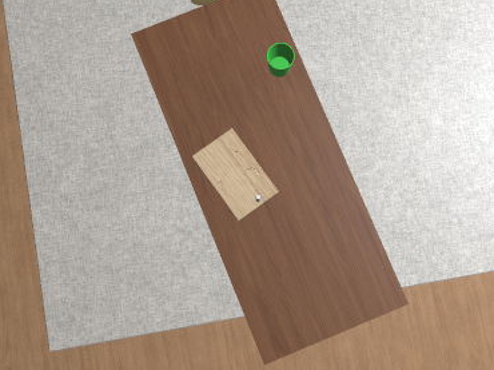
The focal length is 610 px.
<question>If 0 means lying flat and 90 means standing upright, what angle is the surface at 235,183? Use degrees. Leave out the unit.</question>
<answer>0</answer>
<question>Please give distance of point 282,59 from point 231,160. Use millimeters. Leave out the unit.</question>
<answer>216</answer>
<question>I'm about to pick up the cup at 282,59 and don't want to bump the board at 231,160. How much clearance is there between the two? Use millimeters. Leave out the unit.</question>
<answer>127</answer>
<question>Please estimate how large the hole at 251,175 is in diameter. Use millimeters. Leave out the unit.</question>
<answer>29</answer>
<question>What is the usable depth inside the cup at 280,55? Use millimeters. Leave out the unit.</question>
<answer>54</answer>
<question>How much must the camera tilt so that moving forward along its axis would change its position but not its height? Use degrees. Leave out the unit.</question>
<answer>81</answer>
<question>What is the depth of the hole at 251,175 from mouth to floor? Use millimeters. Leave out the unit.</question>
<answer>5</answer>
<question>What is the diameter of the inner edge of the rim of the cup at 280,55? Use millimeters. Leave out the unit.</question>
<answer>47</answer>
